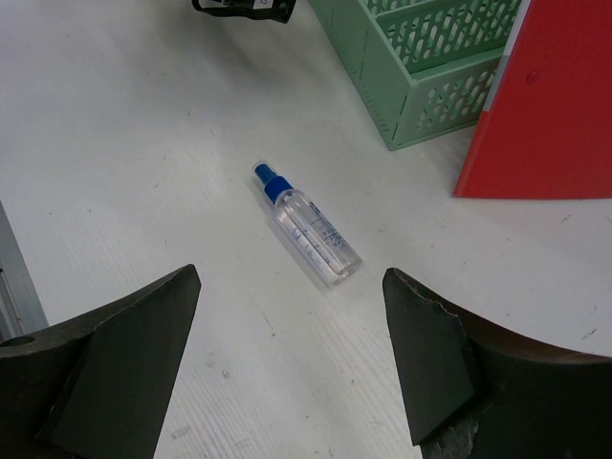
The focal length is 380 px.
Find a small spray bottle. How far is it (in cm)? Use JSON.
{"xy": [307, 228], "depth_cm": 32.9}
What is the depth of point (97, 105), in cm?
40.4
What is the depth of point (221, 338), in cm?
30.6
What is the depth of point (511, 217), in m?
0.343
